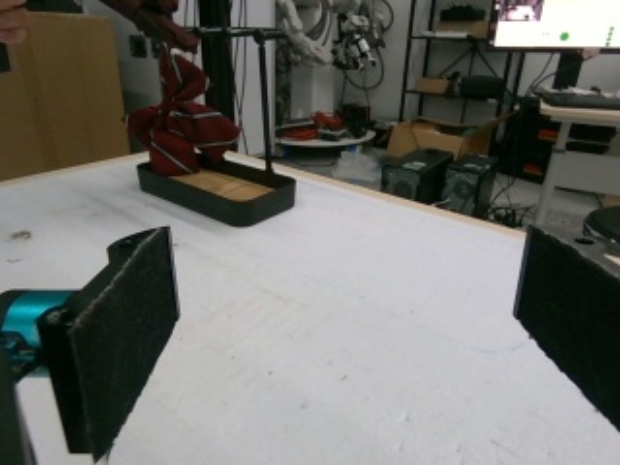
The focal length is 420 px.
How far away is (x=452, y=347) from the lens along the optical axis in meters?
0.28

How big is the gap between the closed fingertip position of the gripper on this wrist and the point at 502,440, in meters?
0.17

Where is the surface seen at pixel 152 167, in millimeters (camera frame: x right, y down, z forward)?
(-207, -85, 549)

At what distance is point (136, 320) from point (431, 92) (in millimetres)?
3168

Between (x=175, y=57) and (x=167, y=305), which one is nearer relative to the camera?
(x=167, y=305)

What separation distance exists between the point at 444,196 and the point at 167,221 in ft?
4.98

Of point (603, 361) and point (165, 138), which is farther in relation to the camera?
point (165, 138)

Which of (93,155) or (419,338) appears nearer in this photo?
(419,338)

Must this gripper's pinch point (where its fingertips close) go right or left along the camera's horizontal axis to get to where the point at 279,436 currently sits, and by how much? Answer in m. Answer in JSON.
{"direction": "left", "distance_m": 0.022}

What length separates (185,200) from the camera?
0.48 metres

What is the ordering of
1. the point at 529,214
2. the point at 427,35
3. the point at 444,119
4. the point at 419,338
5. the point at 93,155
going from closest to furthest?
the point at 419,338 < the point at 93,155 < the point at 529,214 < the point at 427,35 < the point at 444,119

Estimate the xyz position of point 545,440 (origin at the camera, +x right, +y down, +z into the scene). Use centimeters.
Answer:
(12.0, 10.6, 21.5)

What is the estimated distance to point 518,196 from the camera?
2.44 metres

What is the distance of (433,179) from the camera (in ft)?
5.67

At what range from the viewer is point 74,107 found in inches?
66.97

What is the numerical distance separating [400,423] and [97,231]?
34.3 centimetres

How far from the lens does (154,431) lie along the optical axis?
213mm

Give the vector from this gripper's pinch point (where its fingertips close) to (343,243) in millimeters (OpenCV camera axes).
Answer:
(26, 4, 301)

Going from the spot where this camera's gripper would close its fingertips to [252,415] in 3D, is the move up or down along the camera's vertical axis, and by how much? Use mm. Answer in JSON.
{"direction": "down", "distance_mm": 91}

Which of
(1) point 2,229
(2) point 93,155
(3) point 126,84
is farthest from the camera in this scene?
(3) point 126,84

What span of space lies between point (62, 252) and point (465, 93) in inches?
111.86

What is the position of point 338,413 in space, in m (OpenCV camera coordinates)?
(0.015, 0.098, 0.227)

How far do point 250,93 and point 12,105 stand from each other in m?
1.12

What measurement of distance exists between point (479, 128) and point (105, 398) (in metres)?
2.69

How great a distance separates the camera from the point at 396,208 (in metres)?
0.50

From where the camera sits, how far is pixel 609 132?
2.28 meters

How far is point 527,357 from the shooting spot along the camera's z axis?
0.27m
